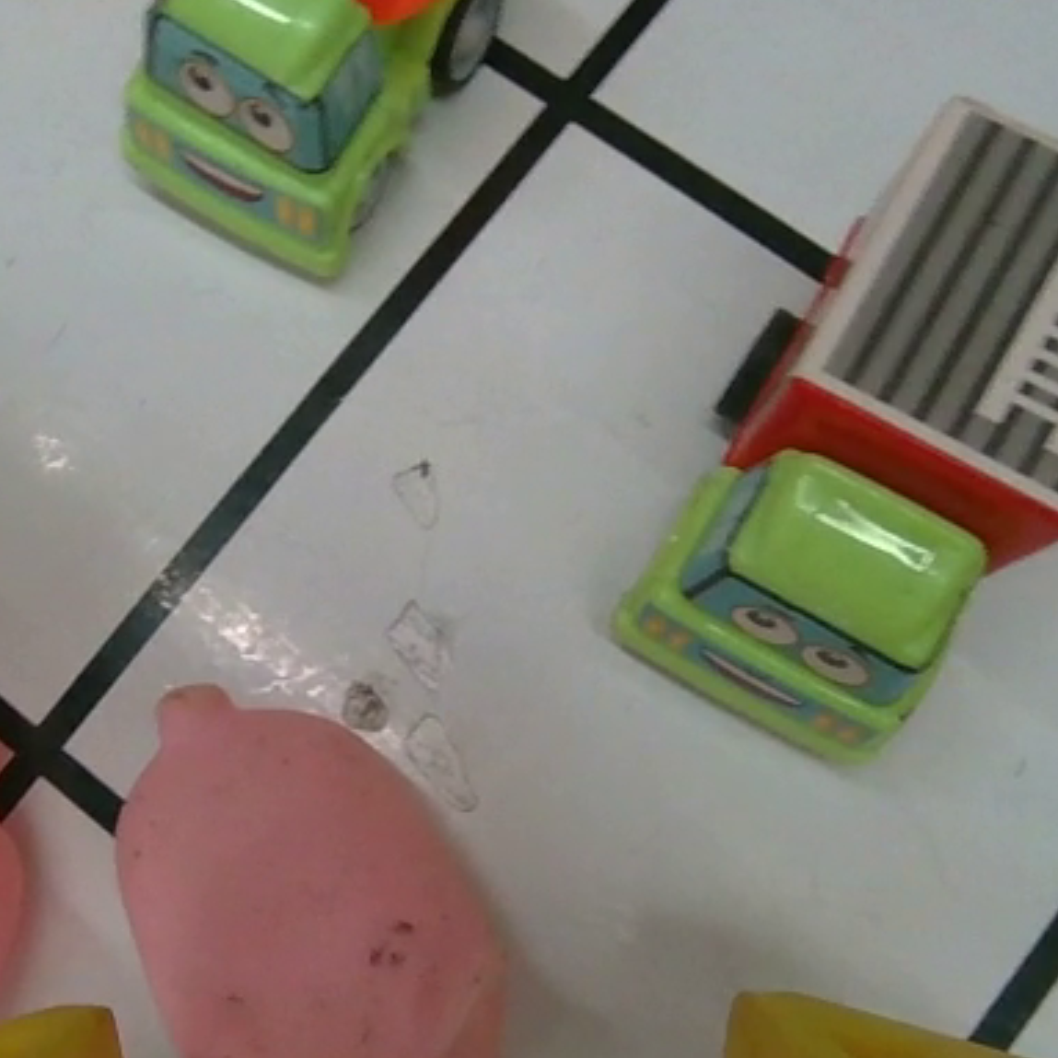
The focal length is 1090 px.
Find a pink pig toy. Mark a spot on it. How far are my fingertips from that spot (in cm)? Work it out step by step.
Where the fingertips would meet: at (418, 1057), depth ≈ 9.3 cm
Pink pig toy: at (324, 962), depth ≈ 9.5 cm
Ahead = object depth - fingertip depth = 9.5 - 9.3 = 0.2 cm
Right of the fingertips ≈ -0.8 cm
Down from the fingertips ≈ -0.8 cm
Distance = sqrt(ahead^2 + right^2 + down^2) = sqrt(0.2^2 + (-0.8)^2 + (-0.8)^2) = 1.1 cm
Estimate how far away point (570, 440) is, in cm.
12.6
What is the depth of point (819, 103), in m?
0.130
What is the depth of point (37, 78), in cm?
13.8
